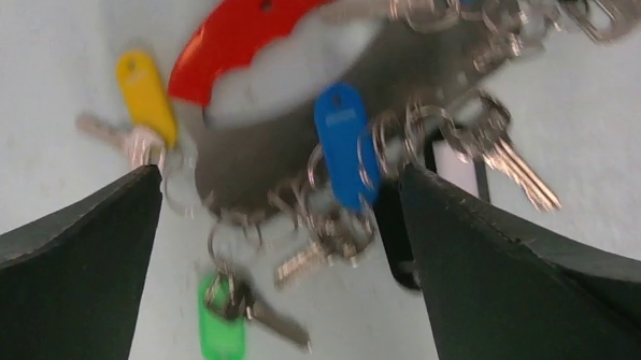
Which side of the image, left or right, is nearer to the green tag at [223, 336]?
Left.
If something struck the green tag at [223, 336] on its right as seen in the photo, would the green tag at [223, 336] move toward the edge or the middle of the frame?
The edge.
